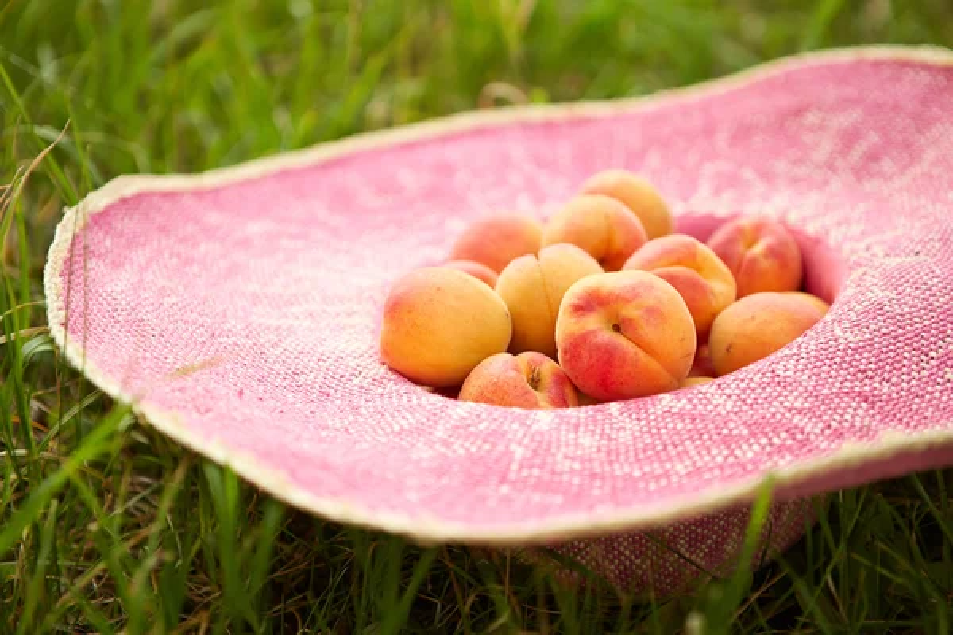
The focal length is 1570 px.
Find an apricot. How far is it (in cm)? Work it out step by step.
Position in the image: (625, 335)
Edges: (556, 324), (694, 346)
Span in pixels = √((694 - 556)² + (346 - 324)²) = 140 px
True span ≈ 4.8 cm
Depth = focal length · true span / span in pixels = 1570 · 4.8 / 140 = 53.8 cm
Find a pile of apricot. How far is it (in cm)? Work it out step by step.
Position in the image: (596, 304)
Edges: (383, 326), (802, 275)
Span in pixels = √((802 - 383)² + (326 - 275)²) = 422 px
True span ≈ 15.3 cm
Depth = focal length · true span / span in pixels = 1570 · 15.3 / 422 = 56.9 cm
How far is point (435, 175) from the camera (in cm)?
71.3
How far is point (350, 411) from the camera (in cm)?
52.6
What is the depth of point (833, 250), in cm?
60.5
